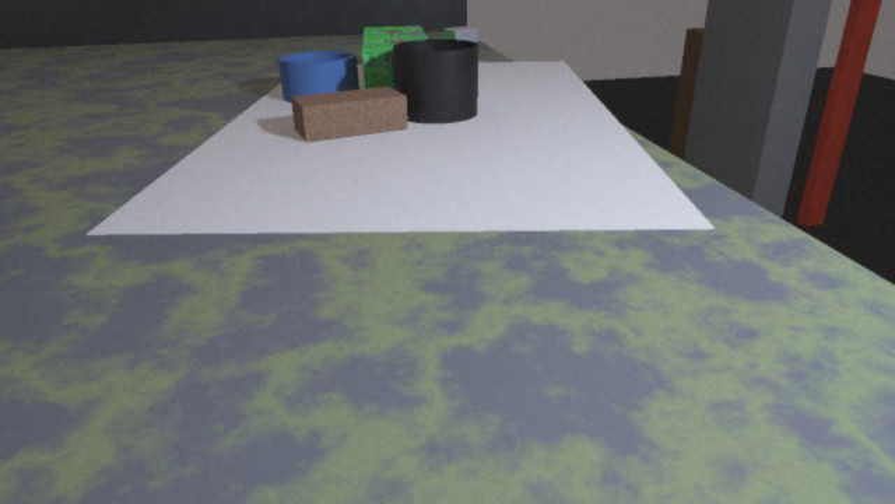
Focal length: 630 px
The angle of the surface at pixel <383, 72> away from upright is 0°.
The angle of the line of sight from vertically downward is 64°.
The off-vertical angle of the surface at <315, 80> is 0°.
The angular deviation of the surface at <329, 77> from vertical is 0°.
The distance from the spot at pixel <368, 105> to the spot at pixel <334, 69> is 154 millimetres.
